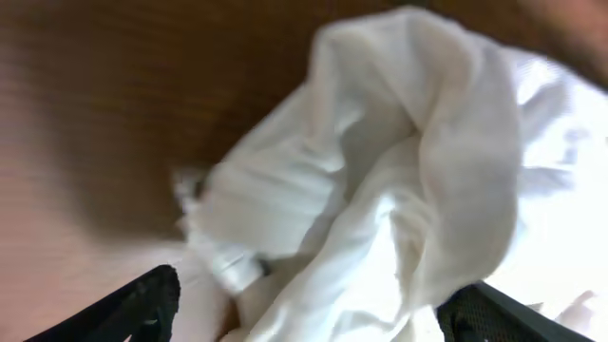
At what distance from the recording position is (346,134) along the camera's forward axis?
0.092 m

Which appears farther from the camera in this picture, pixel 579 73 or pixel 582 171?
pixel 579 73

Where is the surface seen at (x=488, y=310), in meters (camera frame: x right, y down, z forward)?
(0.041, 0.031, 0.068)

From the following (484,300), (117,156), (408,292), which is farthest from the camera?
(408,292)

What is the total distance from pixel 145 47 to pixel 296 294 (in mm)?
83

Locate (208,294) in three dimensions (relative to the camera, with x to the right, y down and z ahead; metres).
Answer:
(-0.039, 0.049, 0.123)

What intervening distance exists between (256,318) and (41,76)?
0.327ft

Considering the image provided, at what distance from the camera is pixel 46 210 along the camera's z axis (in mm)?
94

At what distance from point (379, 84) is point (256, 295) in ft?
0.275

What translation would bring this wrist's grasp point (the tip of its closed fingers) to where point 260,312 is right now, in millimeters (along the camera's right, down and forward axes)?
(-16, 17, 16)

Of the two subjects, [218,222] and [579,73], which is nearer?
[218,222]

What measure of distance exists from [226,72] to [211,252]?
0.187 ft

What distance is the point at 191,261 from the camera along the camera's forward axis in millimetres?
115

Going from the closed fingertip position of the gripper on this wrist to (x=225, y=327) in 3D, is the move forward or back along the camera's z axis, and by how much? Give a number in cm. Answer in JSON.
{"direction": "forward", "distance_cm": 3.7}

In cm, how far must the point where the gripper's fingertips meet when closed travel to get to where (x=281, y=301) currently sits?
1.0

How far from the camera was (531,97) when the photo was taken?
8.1cm

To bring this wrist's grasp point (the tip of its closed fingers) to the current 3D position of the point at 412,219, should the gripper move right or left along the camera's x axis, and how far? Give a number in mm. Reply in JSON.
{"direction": "right", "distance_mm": 33}

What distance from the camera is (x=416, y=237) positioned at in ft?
0.321

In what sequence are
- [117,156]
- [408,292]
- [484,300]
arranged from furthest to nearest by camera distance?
[408,292] > [117,156] > [484,300]

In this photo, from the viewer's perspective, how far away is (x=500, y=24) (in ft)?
0.347

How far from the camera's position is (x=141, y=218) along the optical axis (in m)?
0.103

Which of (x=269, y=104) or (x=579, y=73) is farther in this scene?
(x=579, y=73)

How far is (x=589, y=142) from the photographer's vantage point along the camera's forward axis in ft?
0.280

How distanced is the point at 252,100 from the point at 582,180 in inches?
3.94

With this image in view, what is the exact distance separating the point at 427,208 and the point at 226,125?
0.212 feet

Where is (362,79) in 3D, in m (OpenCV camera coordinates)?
(0.015, -0.025, 0.082)

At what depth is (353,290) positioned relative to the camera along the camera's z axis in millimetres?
101
